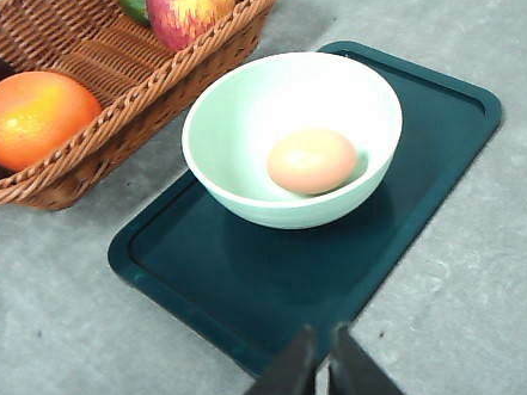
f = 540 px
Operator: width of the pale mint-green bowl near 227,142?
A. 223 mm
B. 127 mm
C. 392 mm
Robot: B
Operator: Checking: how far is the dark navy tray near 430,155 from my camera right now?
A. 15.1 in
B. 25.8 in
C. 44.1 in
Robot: A
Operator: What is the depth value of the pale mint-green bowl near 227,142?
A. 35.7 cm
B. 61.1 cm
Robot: A
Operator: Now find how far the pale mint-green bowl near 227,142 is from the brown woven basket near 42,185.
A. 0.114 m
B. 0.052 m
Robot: A
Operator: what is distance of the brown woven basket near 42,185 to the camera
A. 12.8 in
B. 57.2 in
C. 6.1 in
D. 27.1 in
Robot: A
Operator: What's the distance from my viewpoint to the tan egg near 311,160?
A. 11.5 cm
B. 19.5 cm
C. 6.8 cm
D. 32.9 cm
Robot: D
